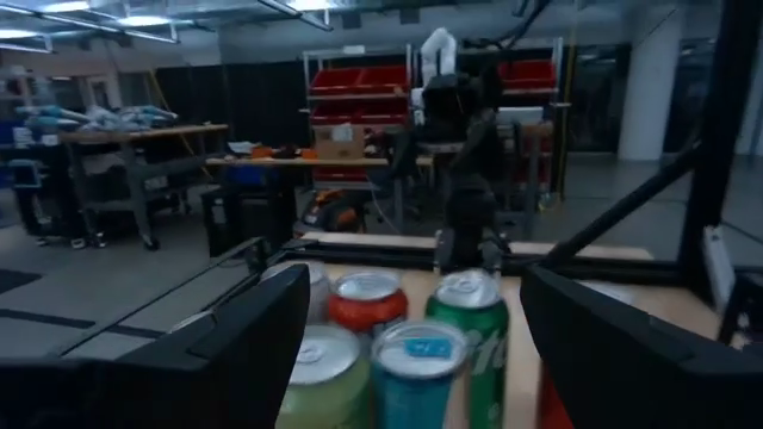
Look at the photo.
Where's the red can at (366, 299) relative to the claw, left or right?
left
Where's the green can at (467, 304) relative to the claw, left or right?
right
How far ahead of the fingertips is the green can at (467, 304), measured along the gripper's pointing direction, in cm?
13.8
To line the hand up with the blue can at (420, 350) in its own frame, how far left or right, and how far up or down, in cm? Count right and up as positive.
0.9, -8.0
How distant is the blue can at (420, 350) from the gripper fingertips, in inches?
4.2
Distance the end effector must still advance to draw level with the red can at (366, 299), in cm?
15.1
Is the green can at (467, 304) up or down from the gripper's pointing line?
down
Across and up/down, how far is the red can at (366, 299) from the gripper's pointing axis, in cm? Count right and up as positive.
-2.4, -9.9
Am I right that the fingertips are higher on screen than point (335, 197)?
no
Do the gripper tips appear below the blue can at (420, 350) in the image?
no
